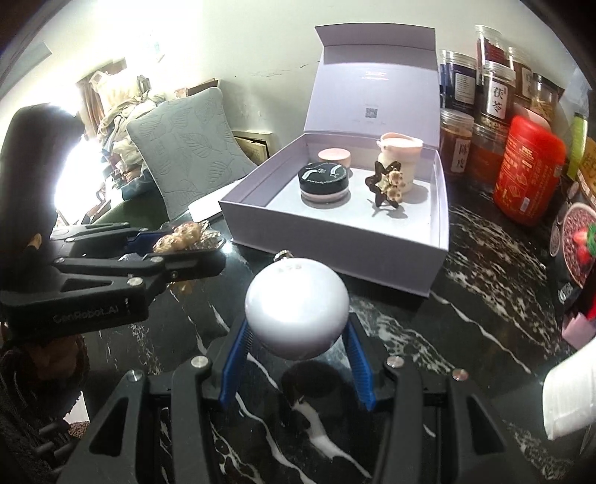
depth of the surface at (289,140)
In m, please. 0.822 m
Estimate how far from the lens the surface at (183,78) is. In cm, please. 109.3 cm
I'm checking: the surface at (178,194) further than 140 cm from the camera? nope
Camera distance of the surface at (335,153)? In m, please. 0.326 m
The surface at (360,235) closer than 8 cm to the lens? nope
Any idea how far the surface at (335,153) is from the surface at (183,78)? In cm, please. 159.1 cm
